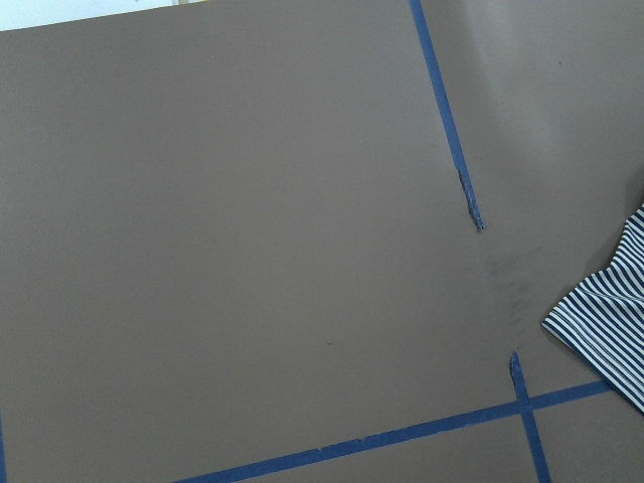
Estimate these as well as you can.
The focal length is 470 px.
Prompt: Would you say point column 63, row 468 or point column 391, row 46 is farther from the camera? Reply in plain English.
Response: Between point column 391, row 46 and point column 63, row 468, the one that lies farther from the camera is point column 391, row 46.

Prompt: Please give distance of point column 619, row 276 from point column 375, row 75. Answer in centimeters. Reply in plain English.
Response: The segment joining point column 619, row 276 and point column 375, row 75 has a length of 27.4 centimetres.

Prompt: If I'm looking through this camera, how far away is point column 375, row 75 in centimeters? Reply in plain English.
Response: Judging by eye, point column 375, row 75 is 42.3 centimetres from the camera.

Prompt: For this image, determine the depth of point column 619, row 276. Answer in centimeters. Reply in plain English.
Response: The photo places point column 619, row 276 at a depth of 39.7 centimetres.

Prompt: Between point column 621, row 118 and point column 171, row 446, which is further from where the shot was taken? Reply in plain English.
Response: Of point column 171, row 446 and point column 621, row 118, the camera is farther from point column 621, row 118.

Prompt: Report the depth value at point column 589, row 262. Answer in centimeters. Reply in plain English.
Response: The range from the camera to point column 589, row 262 is 40.2 centimetres.

